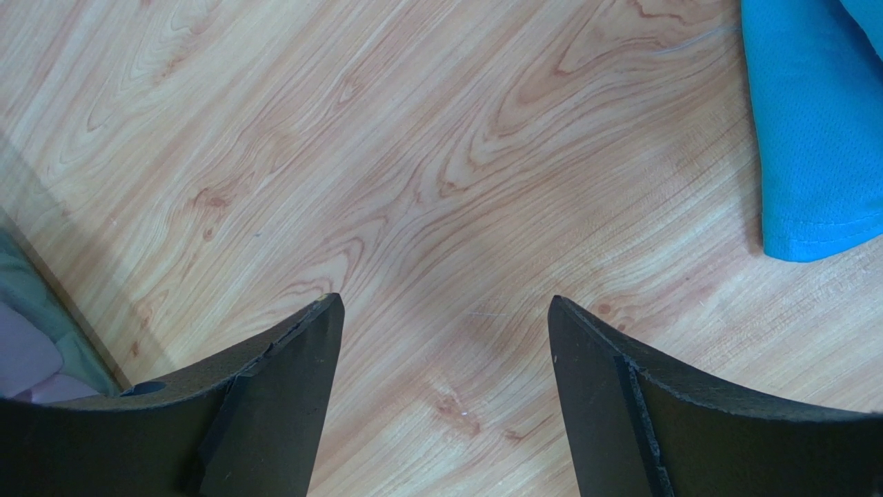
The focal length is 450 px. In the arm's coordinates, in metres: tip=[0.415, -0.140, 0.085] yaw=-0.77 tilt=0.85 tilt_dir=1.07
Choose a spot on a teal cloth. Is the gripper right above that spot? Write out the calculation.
Teal cloth: pixel (814, 39)
Going straight down, the gripper lands at: (489, 283)
Offset right in the image ~ 0.122 m
Offset up in the image ~ 0.098 m
Image right, in the arm's axes = (cos(yaw), sin(yaw)) = (cos(-0.77), sin(-0.77)) = (0.718, -0.696)
Image up, in the arm's axes = (-sin(yaw), cos(yaw)) = (0.696, 0.718)
Move = offset right * image right + offset up * image up = 0.122 * (0.718, -0.696) + 0.098 * (0.696, 0.718) = (0.156, -0.015) m
Goal = tip + move = (0.415, -0.140) + (0.156, -0.015) = (0.571, -0.155) m
Distance to move = sqrt(0.156**2 + (-0.015)**2) = 0.157 m
Lined up (within 0.02 m)? 0.157 >= 0.02, so no
